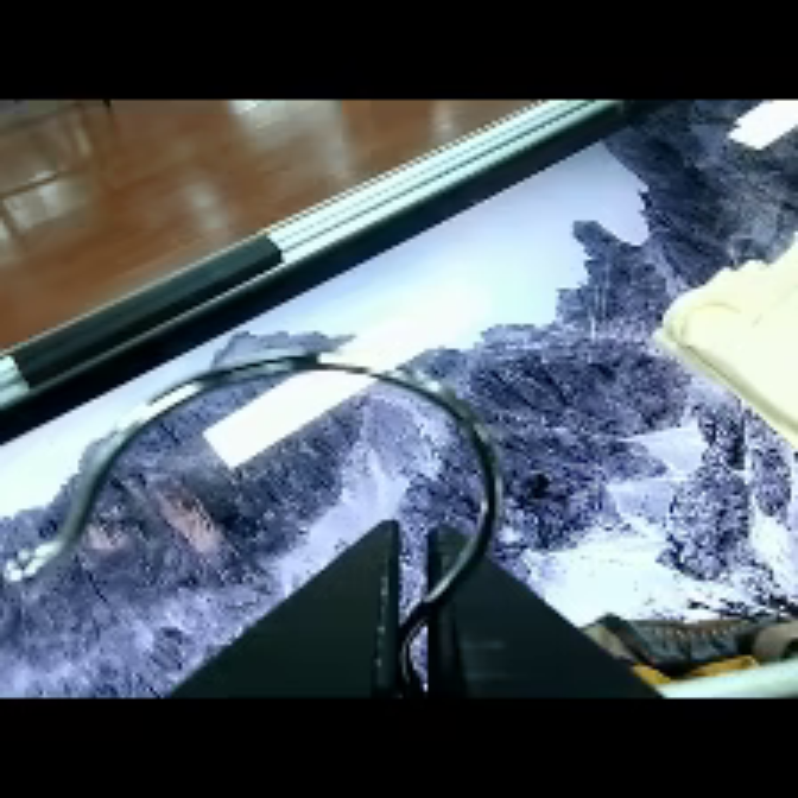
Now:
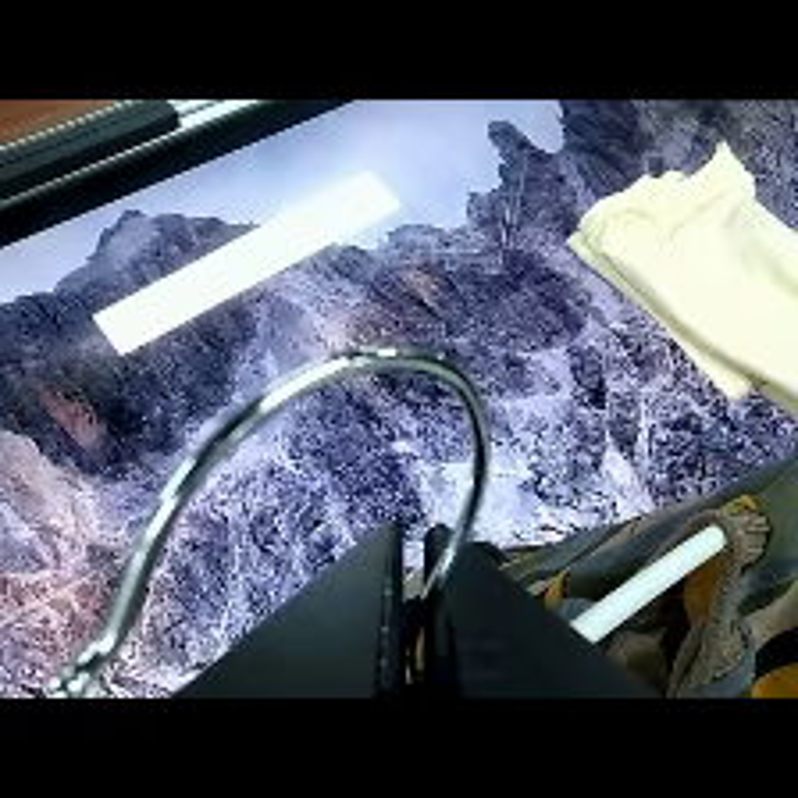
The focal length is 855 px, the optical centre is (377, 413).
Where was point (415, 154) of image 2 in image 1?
[503, 258]
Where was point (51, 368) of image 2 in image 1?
[171, 480]
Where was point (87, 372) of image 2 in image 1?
[203, 482]
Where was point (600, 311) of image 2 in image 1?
[700, 392]
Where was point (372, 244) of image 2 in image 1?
[468, 345]
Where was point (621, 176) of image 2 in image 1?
[710, 261]
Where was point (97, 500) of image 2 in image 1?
[215, 603]
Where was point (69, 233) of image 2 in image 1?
[188, 361]
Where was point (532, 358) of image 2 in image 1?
[635, 442]
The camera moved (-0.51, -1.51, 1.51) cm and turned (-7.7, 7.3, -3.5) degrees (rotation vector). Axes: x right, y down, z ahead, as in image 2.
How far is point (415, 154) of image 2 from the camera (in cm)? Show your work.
In image 1: (503, 258)
Lens distortion: small
Corrected for the turn = (503, 258) rotated by (7.7, -7.3, 3.5) degrees = (408, 143)
Disparity in y = 143 - 154 = -11 px
Pixels from centre = 143 - 413 = -270 px
Depth = (focal length * move down - pixels from centre * move ahead) / disparity = (855 * (-1.51) - (-270) * 1.51) / (-11) = (-1291.05 - (-407.7)) / (-11) = -883.35 / (-11) = 80.3 cm
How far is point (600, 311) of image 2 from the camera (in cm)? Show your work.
In image 1: (700, 392)
Lens distortion: small
Corrected for the turn = (700, 392) rotated by (7.7, -7.3, 3.5) degrees = (587, 295)
Disparity in y = 295 - 311 = -16 px
Pixels from centre = 295 - 413 = -118 px
Depth = (focal length * move down - pixels from centre * move ahead) / disparity = (855 * (-1.51) - (-118) * 1.51) / (-16) = (-1291.05 - (-178.18)) / (-16) = -1112.87 / (-16) = 69.6 cm
